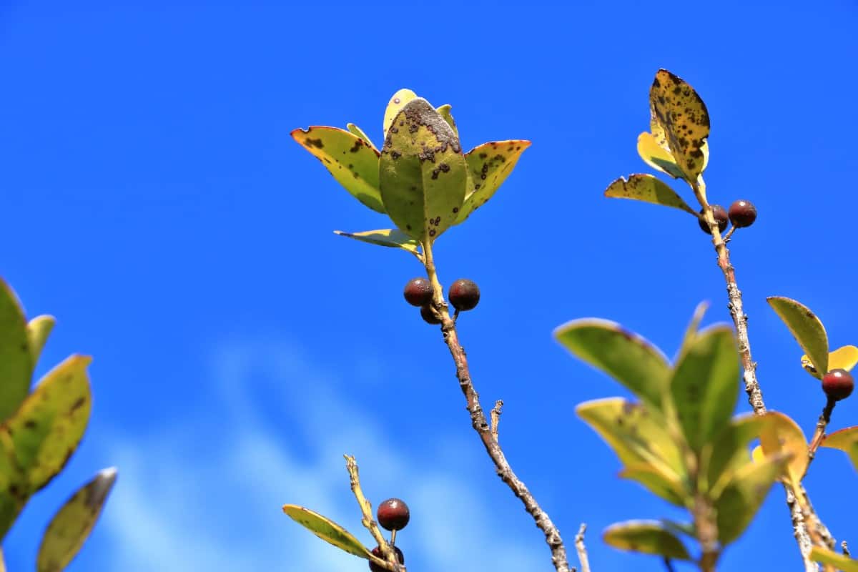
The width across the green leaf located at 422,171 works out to 2.7cm.
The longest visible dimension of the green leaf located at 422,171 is 4.6cm.
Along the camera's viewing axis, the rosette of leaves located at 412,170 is 42.8cm out.
